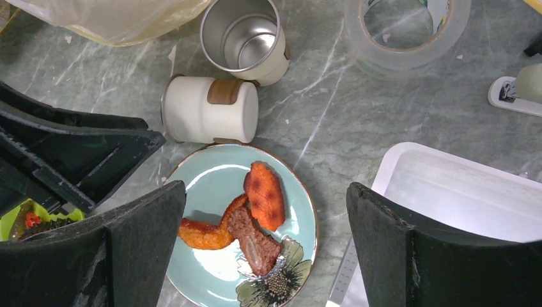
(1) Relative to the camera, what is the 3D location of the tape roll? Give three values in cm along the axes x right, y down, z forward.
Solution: (10.6, -8.3, 25.9)
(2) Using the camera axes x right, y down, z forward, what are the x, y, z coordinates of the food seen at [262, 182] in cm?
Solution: (-1.5, 3.3, 30.1)
